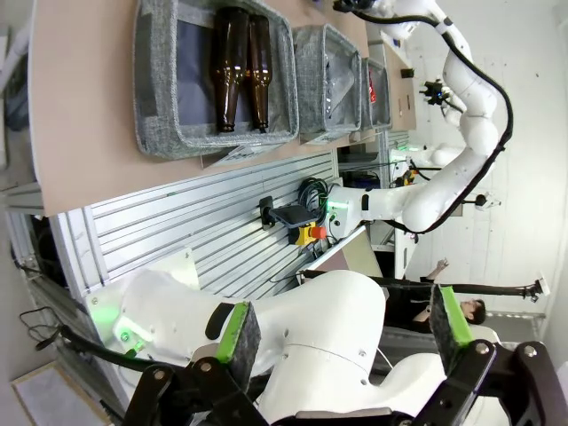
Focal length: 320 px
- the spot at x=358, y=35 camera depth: 104.1 centimeters.
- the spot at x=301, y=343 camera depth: 34.0 centimeters.
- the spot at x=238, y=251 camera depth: 76.8 centimeters.
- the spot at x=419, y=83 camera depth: 281.6 centimeters.
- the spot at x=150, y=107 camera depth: 33.6 centimeters.
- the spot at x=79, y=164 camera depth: 29.5 centimeters.
